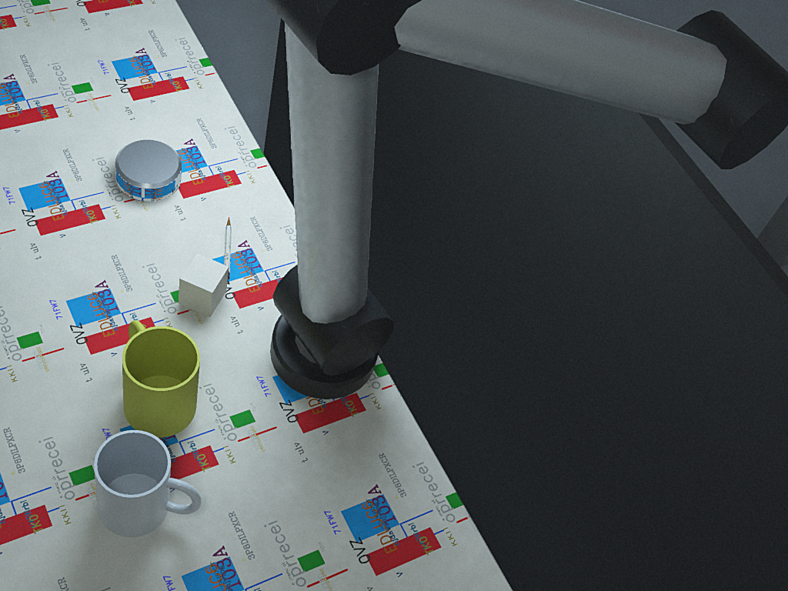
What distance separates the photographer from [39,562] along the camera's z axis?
113.5 cm

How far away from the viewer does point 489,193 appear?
5.488 feet

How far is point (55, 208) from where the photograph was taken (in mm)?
1401

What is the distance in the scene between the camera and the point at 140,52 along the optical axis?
159.2cm

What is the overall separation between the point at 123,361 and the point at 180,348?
0.077 metres

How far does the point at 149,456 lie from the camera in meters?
1.169

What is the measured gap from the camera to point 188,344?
47.73 inches

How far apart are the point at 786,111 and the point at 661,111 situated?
0.120 meters

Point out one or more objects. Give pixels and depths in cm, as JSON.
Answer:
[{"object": "can", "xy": [148, 170], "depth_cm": 142.0}, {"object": "pencil", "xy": [228, 246], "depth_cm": 140.7}]

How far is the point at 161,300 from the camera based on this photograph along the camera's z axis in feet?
4.428

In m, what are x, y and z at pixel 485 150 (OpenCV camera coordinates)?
(0.137, -0.218, 1.649)

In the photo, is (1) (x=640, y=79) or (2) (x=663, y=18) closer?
(1) (x=640, y=79)

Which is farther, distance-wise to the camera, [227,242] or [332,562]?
[227,242]

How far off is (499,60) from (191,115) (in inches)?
29.80

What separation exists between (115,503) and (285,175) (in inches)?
55.39

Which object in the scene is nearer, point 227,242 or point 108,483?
point 108,483

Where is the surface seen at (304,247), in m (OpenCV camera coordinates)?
(-0.091, -0.049, 1.110)

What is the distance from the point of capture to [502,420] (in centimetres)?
184.7
